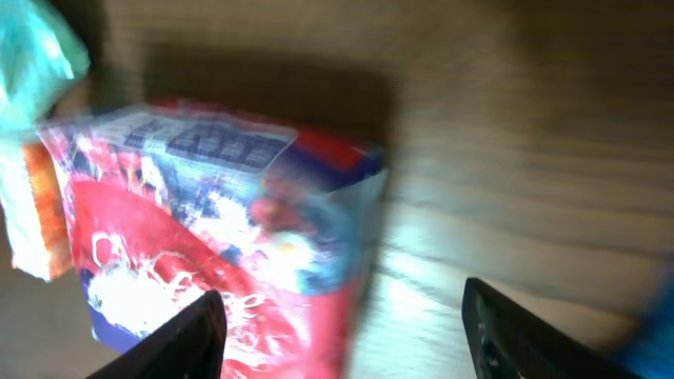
Input: Which way, left or right in the image, would the red-and-purple package at pixel <221, 199> be shoved if the green packet at pixel <43, 51> were pushed straight into it?
[A] right
[B] left
Output: [A]
Input: Would a robot be mistaken if it reported that the green packet at pixel <43, 51> appears left of the red-and-purple package at pixel <221, 199> in the camera image?
[A] no
[B] yes
Output: [A]
